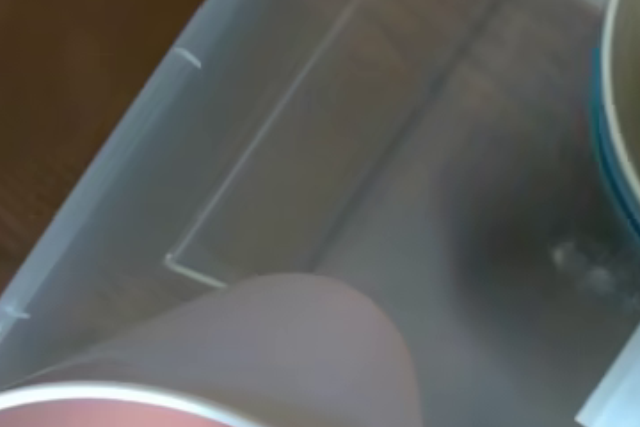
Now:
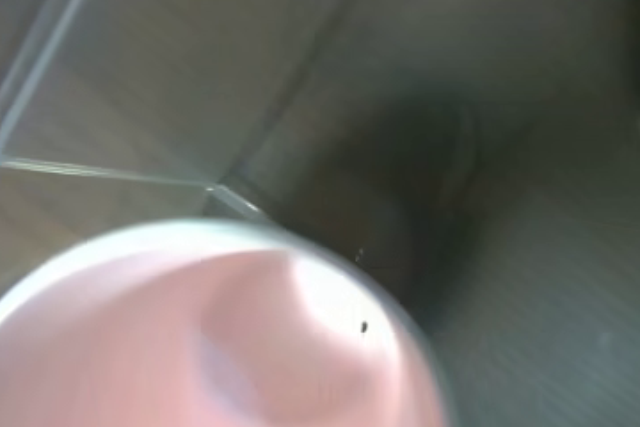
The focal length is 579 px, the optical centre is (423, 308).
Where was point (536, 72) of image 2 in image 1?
[456, 239]
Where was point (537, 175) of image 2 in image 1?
[462, 299]
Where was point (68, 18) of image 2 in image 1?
[201, 223]
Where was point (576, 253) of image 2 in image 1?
[492, 349]
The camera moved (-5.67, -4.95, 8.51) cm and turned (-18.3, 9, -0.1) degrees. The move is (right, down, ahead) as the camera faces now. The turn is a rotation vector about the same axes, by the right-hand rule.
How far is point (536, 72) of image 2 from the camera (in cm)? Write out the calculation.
In image 1: (456, 239)
Lens distortion: small
Without the rotation = (456, 239) rotated by (18.3, -9, 0.1) degrees = (363, 36)
Disparity in x = 363 − 536 = -173 px
Pixels from centre = 363 − 423 = -60 px
Depth = (focal length × move right − pixels from centre × move ahead) / disparity = (579 × (-5.67) − (-60) × 8.51) / (-173) = (-3282.93 − (-510.6)) / (-173) = -2772.33 / (-173) = 16.0 cm
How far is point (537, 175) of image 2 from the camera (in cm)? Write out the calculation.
In image 1: (462, 299)
Lens distortion: small
Without the rotation = (462, 299) rotated by (18.3, -9, 0.1) degrees = (370, 106)
Disparity in x = 370 − 537 = -167 px
Pixels from centre = 370 − 423 = -53 px
Depth = (focal length × move right − pixels from centre × move ahead) / disparity = (579 × (-5.67) − (-53) × 8.51) / (-167) = (-3282.93 − (-451.03)) / (-167) = -2831.9 / (-167) = 17.0 cm
